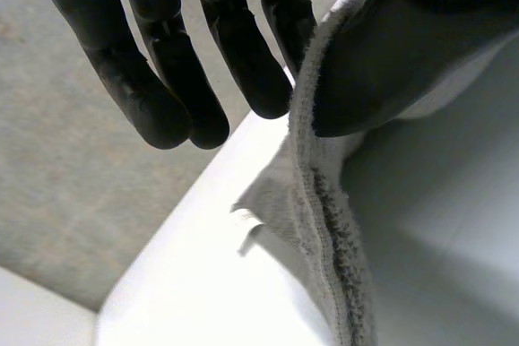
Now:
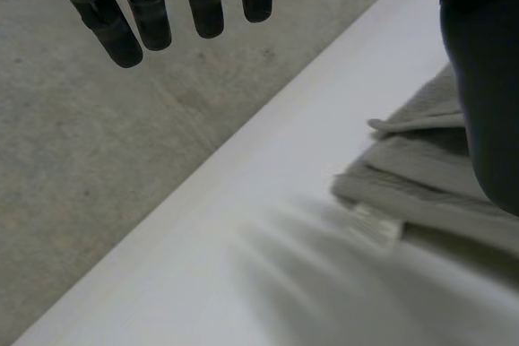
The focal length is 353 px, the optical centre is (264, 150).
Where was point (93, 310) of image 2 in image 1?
[205, 213]
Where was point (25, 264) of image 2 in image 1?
[133, 194]
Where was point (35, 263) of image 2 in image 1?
[140, 192]
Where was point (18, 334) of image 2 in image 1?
[138, 251]
